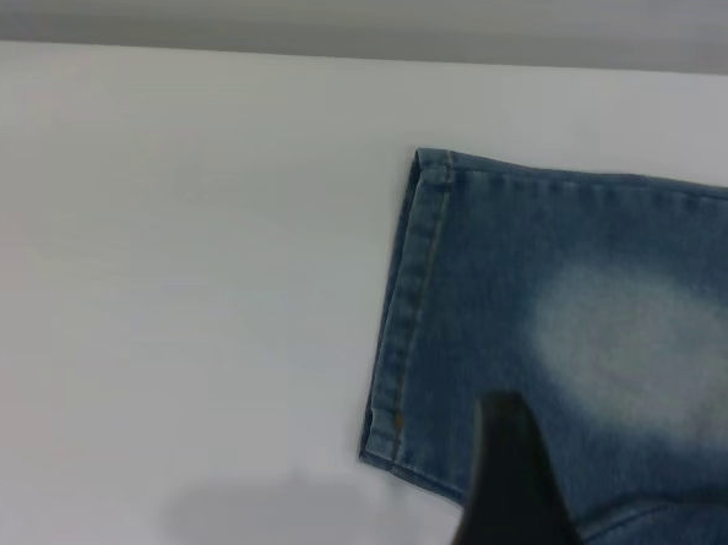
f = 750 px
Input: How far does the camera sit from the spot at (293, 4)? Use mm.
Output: 506mm.
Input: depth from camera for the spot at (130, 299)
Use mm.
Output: 415mm.
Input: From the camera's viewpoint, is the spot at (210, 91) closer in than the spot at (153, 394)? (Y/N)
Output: N.
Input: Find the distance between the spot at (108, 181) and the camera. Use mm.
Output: 441mm.
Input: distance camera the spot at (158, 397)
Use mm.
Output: 396mm.
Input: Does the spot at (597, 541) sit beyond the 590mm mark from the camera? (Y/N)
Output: N.
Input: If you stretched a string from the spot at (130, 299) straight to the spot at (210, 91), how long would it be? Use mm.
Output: 142mm.
